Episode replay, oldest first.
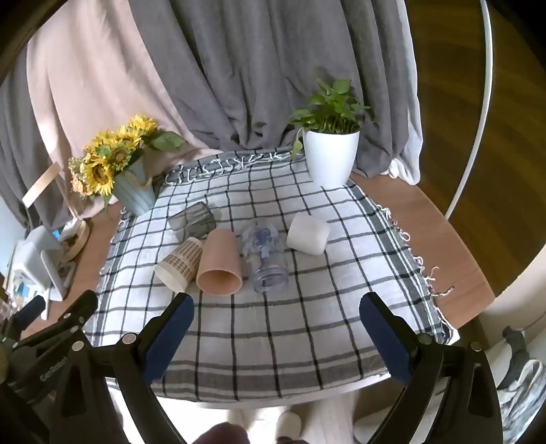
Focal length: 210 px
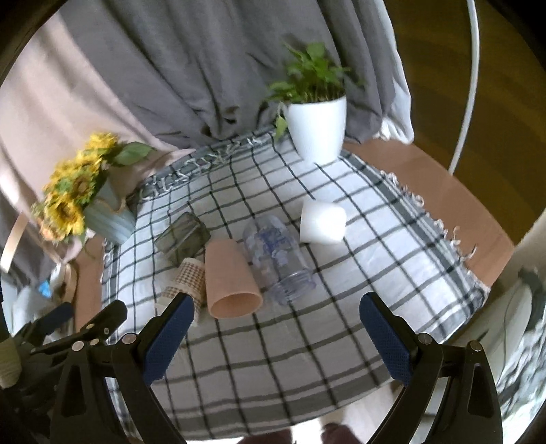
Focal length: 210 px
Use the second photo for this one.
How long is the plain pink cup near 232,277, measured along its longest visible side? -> 11.8 centimeters.
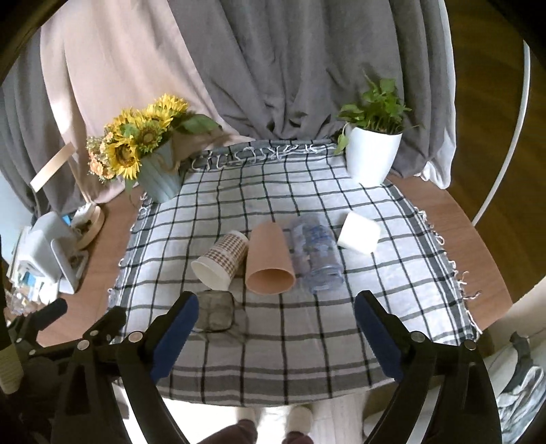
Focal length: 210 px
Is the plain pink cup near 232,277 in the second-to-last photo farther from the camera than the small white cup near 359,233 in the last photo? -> No.
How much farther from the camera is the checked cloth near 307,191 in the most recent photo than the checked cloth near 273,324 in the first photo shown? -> 18.6 centimeters.
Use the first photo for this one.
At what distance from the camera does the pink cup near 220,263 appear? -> 31.1 centimeters.
